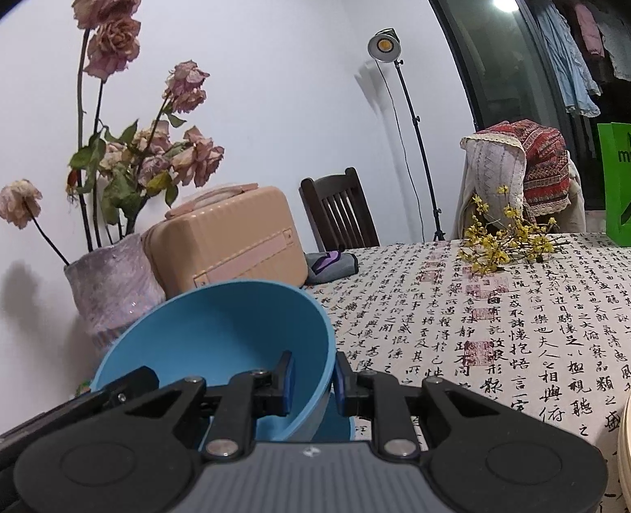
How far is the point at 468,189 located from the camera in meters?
1.20

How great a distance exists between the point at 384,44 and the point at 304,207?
1.25m

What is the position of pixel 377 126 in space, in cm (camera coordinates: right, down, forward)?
(40.5, -86.1, 184.2)

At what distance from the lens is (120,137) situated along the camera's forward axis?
25.2cm

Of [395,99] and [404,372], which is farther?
[395,99]

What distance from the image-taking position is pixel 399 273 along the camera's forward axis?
2.117 ft

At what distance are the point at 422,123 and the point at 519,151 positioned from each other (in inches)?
37.71

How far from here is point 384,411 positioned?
2.76 inches

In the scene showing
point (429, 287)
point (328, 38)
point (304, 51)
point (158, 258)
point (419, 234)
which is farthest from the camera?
point (419, 234)

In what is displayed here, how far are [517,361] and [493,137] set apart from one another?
42.27 inches

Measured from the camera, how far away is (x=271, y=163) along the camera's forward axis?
0.95m

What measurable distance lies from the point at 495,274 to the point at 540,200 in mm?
752

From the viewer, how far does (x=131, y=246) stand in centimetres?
35.8

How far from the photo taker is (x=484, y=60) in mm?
1555

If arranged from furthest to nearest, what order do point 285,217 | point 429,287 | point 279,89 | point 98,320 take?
point 279,89, point 285,217, point 429,287, point 98,320

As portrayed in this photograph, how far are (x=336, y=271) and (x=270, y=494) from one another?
2.223 feet

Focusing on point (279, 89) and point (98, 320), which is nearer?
point (98, 320)

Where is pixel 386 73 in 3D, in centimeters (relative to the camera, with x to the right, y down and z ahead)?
(45.2, -119.5, 167.1)

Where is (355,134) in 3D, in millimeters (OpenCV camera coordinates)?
(213, -654, 1525)

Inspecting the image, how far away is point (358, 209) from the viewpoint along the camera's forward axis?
1.33 meters

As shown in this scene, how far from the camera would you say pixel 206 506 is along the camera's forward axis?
1.38 inches

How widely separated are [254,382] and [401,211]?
6.731ft
